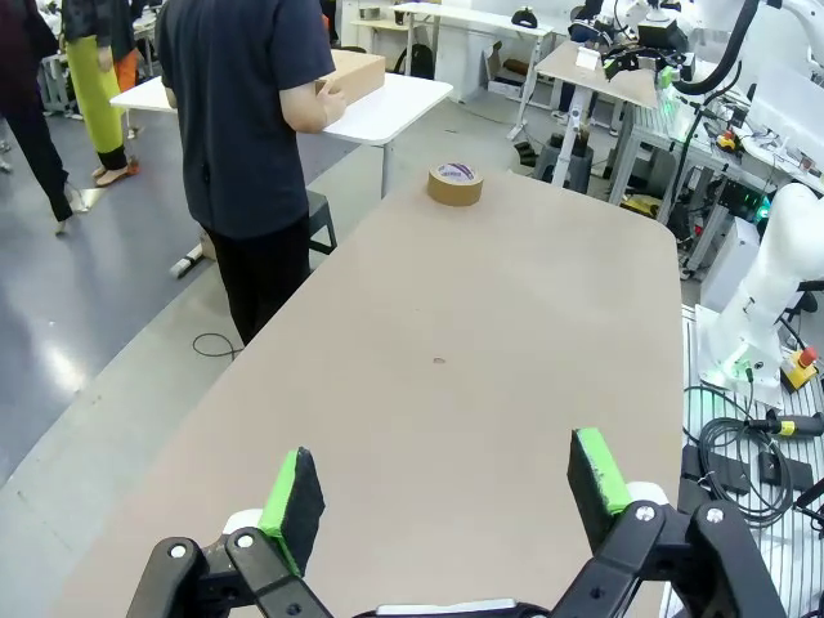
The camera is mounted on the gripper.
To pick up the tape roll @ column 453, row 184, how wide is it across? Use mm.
Approx. 109 mm

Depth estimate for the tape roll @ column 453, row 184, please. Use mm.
Approx. 859 mm

